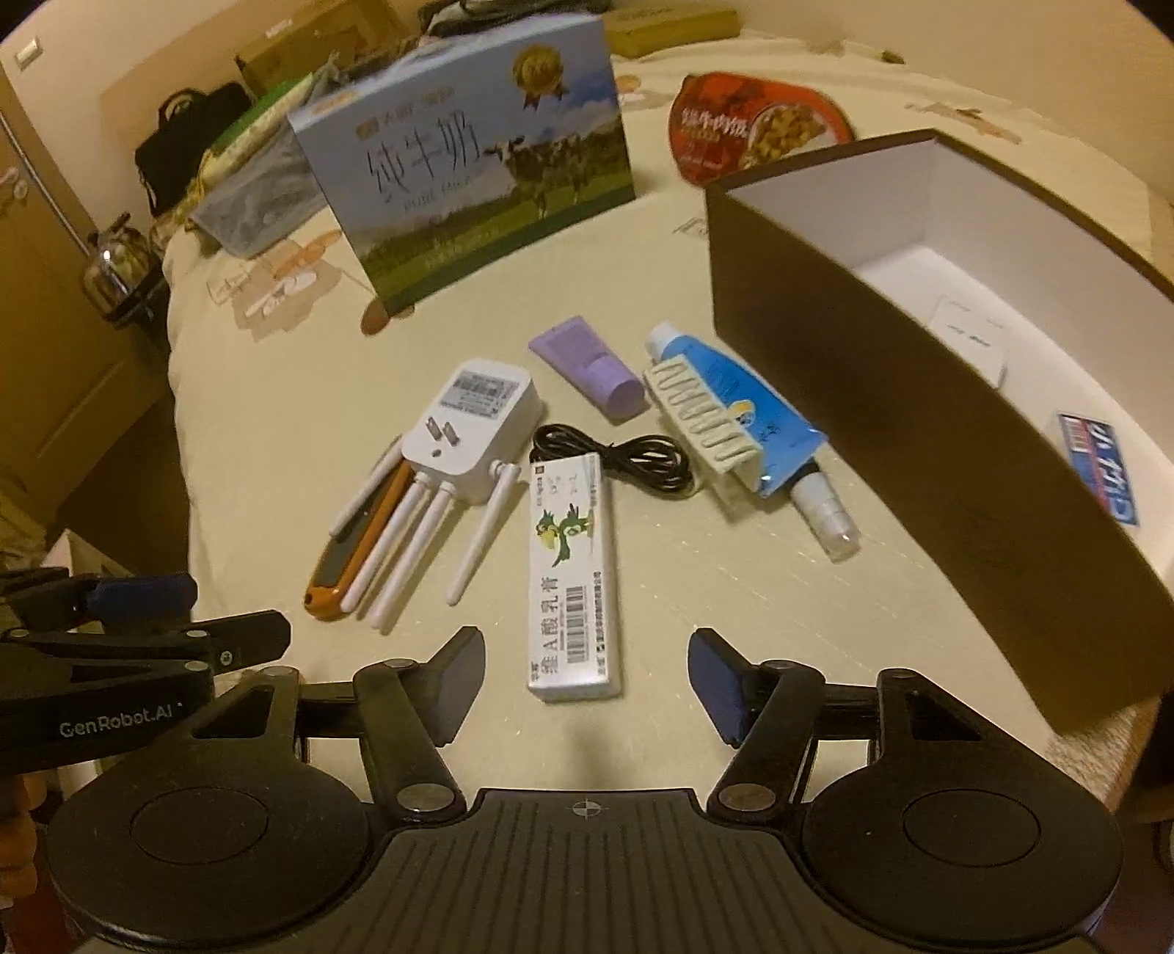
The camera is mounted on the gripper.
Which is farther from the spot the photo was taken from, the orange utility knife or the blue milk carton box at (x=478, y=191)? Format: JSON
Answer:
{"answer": "blue milk carton box"}
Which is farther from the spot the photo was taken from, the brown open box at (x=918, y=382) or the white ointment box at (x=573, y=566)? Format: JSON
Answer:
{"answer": "white ointment box"}
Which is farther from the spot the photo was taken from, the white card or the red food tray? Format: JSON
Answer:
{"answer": "red food tray"}
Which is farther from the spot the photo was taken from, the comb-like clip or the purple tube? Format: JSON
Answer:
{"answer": "purple tube"}
